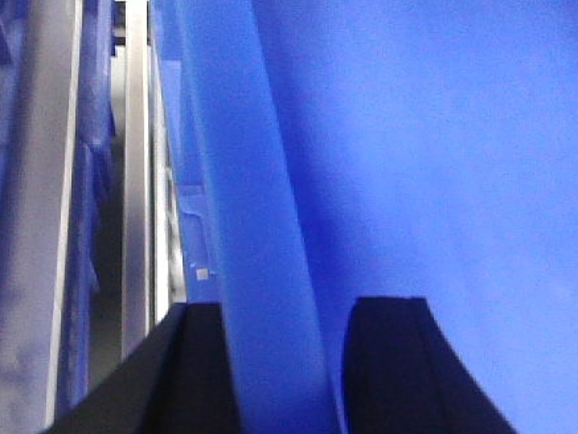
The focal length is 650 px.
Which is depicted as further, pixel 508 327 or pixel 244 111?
pixel 508 327

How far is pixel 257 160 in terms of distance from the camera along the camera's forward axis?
13.0 cm

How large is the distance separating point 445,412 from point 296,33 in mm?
269

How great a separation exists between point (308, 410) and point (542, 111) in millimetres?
263

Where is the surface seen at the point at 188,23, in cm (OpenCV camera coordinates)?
(-2.3, -4.5, 14.8)

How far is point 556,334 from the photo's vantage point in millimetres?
276

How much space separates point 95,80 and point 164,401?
35.5 cm

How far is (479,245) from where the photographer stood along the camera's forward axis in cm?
28.9

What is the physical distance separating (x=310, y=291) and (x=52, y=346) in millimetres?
233

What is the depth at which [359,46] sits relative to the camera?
0.323 meters

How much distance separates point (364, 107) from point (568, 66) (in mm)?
111

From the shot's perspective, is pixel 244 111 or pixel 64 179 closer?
pixel 244 111

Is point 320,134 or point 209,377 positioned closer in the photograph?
point 209,377

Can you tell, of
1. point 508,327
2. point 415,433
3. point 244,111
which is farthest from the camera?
point 508,327

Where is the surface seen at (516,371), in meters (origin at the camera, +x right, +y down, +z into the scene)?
(0.092, 0.062, 0.275)

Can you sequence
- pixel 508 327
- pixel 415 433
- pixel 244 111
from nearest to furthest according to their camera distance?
pixel 415 433 < pixel 244 111 < pixel 508 327

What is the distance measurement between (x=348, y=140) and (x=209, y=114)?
0.174 meters

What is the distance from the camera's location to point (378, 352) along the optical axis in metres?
0.093

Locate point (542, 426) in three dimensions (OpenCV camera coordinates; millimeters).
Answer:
(100, 82, 269)

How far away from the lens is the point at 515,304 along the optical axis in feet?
0.921

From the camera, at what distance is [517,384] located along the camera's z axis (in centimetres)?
27.5

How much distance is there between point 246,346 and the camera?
10.0 cm

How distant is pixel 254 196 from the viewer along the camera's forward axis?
126mm
